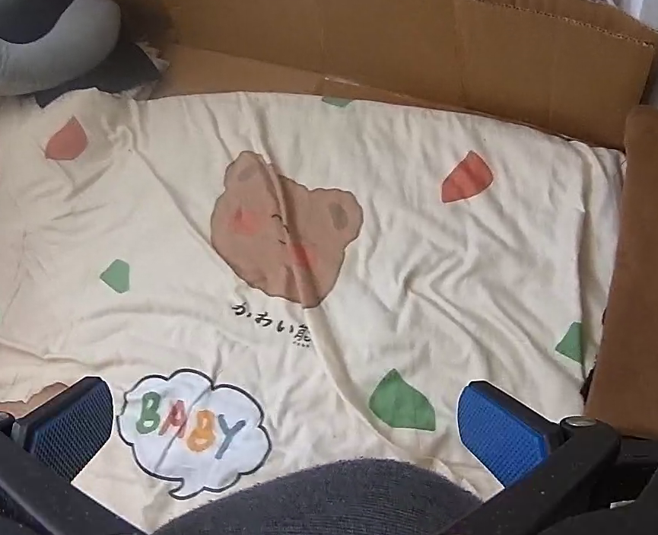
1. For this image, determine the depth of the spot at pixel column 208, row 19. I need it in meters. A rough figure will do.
The depth is 0.84 m.
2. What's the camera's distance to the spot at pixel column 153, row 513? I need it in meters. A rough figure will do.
Roughly 0.54 m.
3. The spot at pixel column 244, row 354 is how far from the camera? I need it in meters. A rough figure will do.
The depth is 0.62 m.
